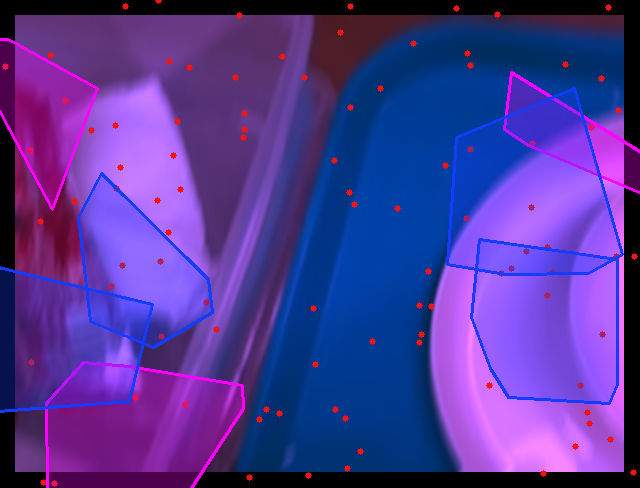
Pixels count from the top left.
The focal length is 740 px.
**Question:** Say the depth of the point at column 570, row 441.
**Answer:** Depth: 29.4 cm.

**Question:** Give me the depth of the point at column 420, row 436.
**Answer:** Estimated at 30.6 cm.

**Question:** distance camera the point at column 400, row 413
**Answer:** Roughly 30.9 cm.

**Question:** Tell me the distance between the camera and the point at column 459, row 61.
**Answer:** Somewhere near 33.7 cm.

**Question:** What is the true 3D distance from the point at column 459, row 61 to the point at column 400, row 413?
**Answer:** About 15.2 cm.

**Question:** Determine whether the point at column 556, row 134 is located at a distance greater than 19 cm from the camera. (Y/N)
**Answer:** Y

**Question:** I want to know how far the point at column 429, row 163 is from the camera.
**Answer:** Its depth is about 33.1 cm.

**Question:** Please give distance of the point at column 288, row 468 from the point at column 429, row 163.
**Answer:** I'd say 14.2 cm.

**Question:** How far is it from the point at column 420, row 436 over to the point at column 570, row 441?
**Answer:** 5.3 cm or so.

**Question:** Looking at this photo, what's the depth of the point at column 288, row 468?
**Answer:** It's roughly 30.9 cm from the lens.

